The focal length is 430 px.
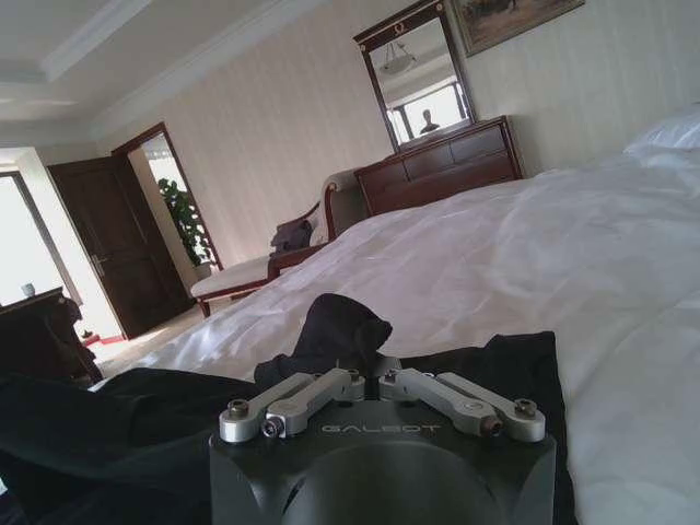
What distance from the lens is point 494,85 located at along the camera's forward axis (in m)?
3.149

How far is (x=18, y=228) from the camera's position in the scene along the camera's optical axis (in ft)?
15.650

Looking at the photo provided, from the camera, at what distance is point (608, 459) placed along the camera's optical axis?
0.238m

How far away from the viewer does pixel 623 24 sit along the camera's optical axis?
8.990 feet

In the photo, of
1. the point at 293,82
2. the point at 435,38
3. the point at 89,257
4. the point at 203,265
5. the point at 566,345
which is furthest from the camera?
the point at 203,265

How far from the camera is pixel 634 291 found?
41.2 cm

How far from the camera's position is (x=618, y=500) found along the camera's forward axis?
0.704 feet

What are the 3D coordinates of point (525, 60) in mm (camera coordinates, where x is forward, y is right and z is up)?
(3021, 1286, 1472)

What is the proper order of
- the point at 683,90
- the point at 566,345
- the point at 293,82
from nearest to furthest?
the point at 566,345, the point at 683,90, the point at 293,82

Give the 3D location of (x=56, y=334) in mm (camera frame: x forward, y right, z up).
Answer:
(3135, -2138, -498)

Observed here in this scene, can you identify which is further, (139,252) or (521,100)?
(139,252)

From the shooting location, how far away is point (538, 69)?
300.4cm

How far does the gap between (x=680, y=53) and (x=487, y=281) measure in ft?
10.352

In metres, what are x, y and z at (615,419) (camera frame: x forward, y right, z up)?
(0.260, 0.166, -0.094)

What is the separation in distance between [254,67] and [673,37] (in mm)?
3158

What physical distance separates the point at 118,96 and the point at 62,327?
258.9 cm

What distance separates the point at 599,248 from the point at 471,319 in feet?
0.670

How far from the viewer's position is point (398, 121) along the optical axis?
346.4cm

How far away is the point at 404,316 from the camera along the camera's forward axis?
56.9cm

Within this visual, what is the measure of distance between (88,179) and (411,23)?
3739 millimetres

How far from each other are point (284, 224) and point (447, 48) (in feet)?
6.668

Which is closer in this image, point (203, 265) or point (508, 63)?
point (508, 63)
